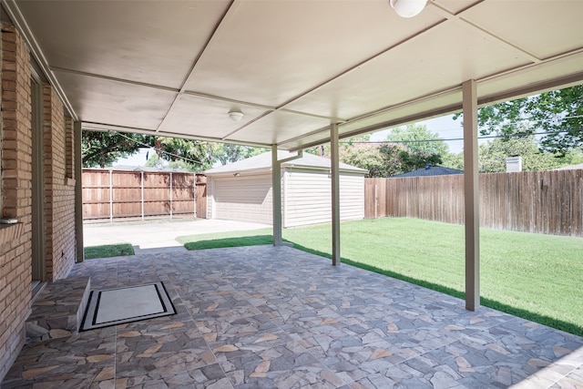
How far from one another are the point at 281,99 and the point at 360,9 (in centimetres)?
218

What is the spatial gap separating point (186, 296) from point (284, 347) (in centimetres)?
185

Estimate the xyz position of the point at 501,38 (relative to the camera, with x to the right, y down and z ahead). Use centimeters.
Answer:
(171, -127, 249)

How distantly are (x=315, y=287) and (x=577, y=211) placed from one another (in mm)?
7476

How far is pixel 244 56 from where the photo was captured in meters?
2.91

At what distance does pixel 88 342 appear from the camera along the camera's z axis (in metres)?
2.71

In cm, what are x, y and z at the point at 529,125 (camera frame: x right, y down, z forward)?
(1262, -367, 1619)

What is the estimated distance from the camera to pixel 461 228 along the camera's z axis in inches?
388

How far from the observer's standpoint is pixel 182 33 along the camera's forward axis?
2.47 m

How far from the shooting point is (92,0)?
2.05 m

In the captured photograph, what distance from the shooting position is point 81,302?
323 cm

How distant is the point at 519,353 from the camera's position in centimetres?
249

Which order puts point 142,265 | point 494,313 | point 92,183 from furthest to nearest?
point 92,183
point 142,265
point 494,313

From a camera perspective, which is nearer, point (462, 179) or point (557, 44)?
point (557, 44)

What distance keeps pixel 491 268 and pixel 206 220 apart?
1184 cm

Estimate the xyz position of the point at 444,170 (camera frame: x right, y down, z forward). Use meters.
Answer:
(8.81, -1.37, 17.64)

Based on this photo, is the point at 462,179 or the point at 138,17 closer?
the point at 138,17

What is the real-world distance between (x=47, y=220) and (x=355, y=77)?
13.6 feet

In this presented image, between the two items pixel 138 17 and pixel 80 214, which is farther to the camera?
pixel 80 214

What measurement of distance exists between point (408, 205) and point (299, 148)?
6.94m

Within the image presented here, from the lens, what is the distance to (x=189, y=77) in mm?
3430

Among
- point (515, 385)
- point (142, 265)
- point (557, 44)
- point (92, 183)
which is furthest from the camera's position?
point (92, 183)

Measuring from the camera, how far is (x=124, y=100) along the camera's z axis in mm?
4312
